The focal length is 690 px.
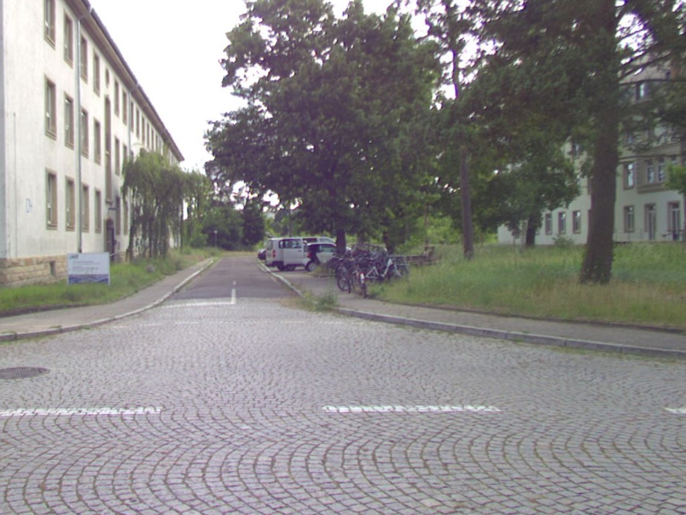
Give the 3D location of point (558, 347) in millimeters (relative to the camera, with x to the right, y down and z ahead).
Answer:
(2962, 1221, 10568)

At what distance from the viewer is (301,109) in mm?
28002

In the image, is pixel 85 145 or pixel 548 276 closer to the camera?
pixel 548 276

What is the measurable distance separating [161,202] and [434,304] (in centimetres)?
2720

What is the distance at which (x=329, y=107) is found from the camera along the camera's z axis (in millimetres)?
29737

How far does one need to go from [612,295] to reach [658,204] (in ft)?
156

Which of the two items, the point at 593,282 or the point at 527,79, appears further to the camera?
the point at 593,282

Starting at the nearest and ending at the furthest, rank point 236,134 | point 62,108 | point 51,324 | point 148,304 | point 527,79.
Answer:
point 51,324 < point 527,79 < point 148,304 < point 62,108 < point 236,134

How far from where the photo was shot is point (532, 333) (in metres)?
11.7

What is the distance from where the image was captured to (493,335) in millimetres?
12036

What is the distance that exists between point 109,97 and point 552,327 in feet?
103

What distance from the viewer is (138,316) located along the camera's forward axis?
14.9 metres

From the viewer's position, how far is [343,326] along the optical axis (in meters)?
12.7

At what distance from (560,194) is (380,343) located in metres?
51.2

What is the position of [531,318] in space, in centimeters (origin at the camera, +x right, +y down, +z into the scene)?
(330, 106, 1340)

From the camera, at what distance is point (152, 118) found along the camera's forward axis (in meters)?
54.8

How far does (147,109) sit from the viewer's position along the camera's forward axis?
5126 cm

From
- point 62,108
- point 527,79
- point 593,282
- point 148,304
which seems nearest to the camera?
point 527,79

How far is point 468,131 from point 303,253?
24618mm

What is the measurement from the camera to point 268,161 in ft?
95.4

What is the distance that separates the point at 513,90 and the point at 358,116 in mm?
13498

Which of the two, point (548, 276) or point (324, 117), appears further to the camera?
point (324, 117)

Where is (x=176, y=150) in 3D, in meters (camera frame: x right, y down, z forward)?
(-18.67, -11.63, 75.11)
